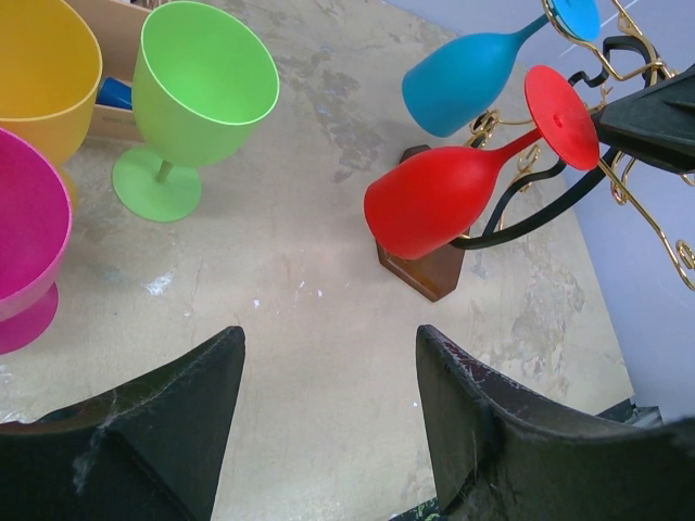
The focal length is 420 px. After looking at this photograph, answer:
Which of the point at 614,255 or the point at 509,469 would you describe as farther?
the point at 614,255

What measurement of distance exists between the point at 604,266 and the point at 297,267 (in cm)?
68.1

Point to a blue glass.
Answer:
(468, 76)

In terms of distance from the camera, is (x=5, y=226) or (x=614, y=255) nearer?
(x=5, y=226)

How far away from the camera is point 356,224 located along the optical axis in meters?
0.50

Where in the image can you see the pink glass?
(27, 228)

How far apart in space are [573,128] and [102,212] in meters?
0.36

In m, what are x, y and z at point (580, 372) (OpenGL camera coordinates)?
(0.368, -0.176, -0.677)

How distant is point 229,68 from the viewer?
0.961 ft

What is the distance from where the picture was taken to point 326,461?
39.1cm

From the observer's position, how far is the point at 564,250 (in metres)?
0.77

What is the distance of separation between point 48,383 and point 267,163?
278 mm

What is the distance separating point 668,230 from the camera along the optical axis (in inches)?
29.59

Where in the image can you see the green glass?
(201, 91)

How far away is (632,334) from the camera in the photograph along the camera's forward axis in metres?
0.80

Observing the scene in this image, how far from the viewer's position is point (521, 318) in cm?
62.9

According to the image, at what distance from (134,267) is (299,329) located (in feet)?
0.52

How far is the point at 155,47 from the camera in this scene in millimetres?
255

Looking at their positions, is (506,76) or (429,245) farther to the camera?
(506,76)

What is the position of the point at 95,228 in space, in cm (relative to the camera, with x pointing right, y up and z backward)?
(-20.7, 2.9, -33.7)

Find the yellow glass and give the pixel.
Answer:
[38,65]
